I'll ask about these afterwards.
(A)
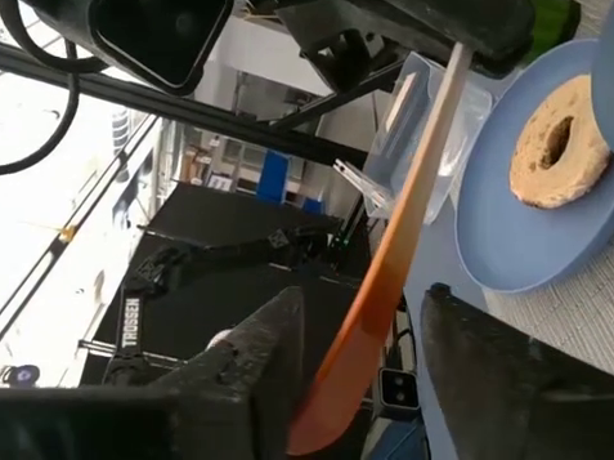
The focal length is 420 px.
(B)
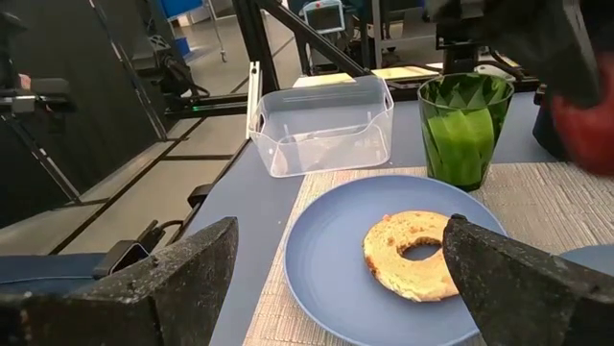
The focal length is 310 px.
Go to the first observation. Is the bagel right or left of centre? right
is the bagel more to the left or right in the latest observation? right
